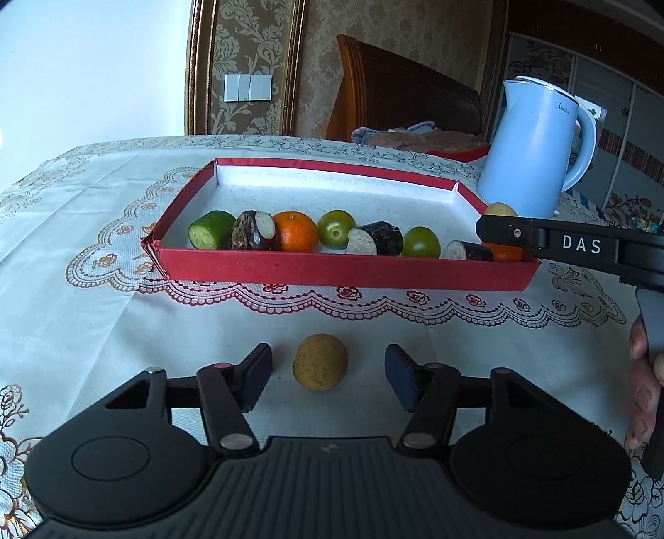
Which of the tan fruit at column 320, row 362 or the blue kettle does not have the other one to its left, from the camera's view? the tan fruit
If a depth image from this camera shows near things brighter, would the tan fruit at column 320, row 362 appear brighter than the blue kettle? yes
If the blue kettle and the tan fruit at column 320, row 362 were slid sideways until both sat on one line of sight from the camera, which would block the view of the other, the tan fruit at column 320, row 362 or the blue kettle? the tan fruit
Hooking the blue kettle and towing it rightward across the picture would take it which way, toward the centre or away from the centre? away from the centre
